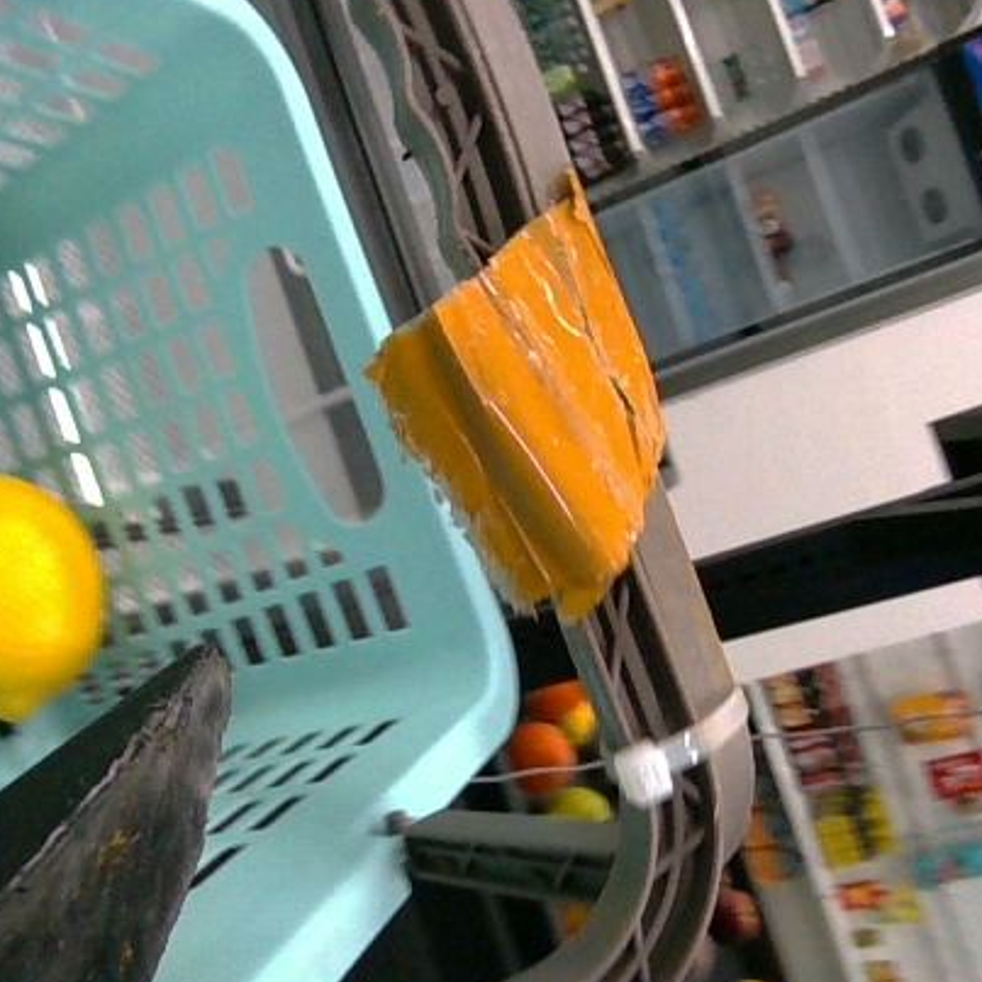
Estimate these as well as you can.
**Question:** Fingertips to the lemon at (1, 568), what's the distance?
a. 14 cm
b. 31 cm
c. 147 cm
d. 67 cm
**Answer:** b. 31 cm

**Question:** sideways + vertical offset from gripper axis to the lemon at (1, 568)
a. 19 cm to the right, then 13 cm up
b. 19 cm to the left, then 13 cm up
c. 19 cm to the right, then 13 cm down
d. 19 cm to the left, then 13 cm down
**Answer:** d. 19 cm to the left, then 13 cm down

